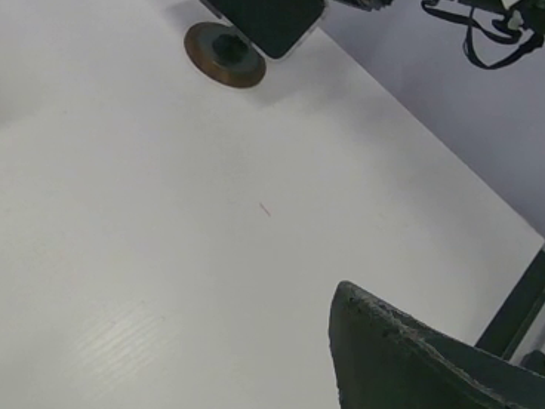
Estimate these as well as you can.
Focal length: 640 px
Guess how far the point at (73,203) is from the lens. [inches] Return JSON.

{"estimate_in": 19}

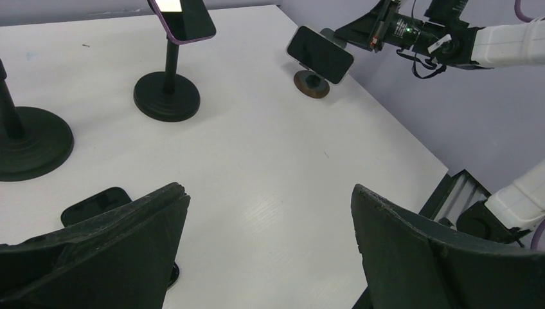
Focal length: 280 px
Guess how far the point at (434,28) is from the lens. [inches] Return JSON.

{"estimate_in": 20}

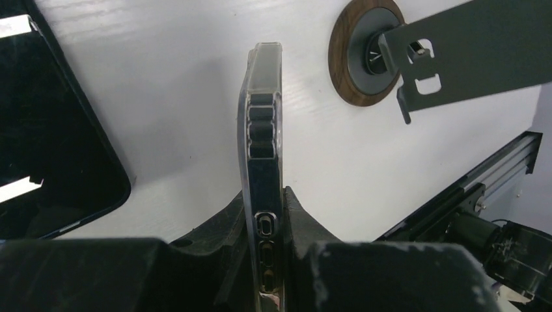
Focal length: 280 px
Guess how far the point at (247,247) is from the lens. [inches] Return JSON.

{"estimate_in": 3}

